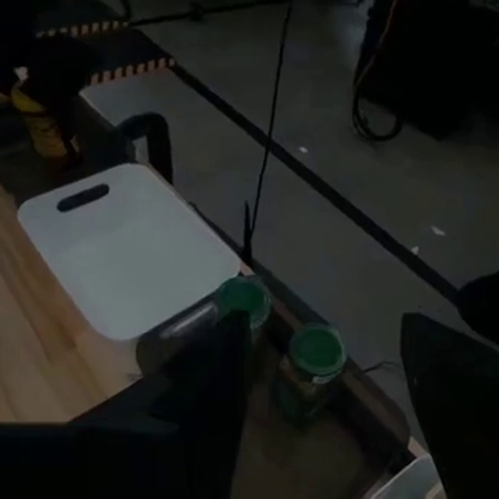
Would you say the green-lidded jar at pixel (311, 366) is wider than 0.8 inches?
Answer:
yes
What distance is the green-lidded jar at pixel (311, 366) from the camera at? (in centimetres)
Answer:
33.2 centimetres
